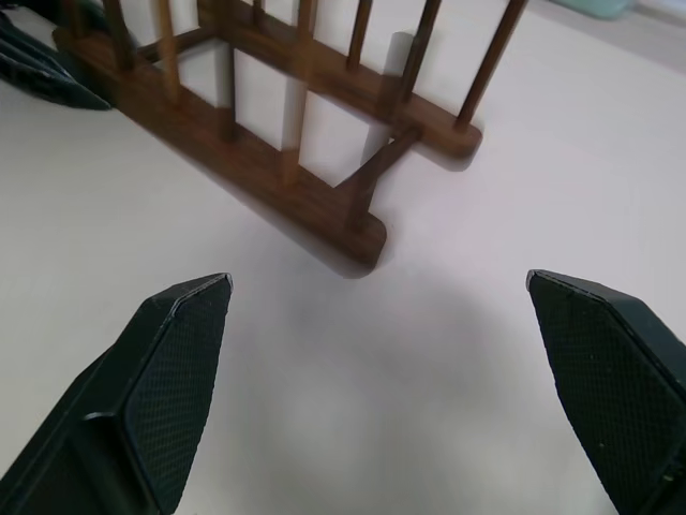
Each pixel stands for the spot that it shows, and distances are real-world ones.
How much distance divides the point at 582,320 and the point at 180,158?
0.19m

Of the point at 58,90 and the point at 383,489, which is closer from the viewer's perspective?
the point at 383,489

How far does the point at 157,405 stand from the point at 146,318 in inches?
0.58

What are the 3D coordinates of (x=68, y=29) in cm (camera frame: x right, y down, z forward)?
(-14.8, -12.5, 23.0)

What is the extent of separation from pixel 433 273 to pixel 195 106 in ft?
0.47

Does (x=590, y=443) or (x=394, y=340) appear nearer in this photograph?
(x=590, y=443)

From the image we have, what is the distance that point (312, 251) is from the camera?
182 millimetres

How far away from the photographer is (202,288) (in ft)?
0.28

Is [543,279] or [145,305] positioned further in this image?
[543,279]

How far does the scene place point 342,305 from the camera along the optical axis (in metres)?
0.17

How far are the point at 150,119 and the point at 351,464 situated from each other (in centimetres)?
18.4

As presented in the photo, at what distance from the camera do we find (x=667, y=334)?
0.217 feet

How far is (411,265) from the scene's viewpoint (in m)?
0.18

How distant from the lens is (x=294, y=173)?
0.19 metres

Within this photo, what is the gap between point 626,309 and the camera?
7.2 centimetres

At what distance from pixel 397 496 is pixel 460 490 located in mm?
19

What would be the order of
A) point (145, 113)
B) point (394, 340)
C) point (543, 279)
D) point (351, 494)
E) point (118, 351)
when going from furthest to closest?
point (145, 113) → point (394, 340) → point (351, 494) → point (543, 279) → point (118, 351)

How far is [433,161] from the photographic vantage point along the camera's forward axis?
0.777 ft

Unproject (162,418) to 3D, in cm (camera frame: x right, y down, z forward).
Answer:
(-2.7, 2.5, 6.6)

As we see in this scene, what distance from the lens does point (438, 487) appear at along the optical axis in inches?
4.90

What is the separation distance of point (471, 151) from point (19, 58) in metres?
0.24

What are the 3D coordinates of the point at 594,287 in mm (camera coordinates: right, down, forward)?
(50, 6, 82)

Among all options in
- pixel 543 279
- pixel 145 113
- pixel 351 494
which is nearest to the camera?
pixel 543 279
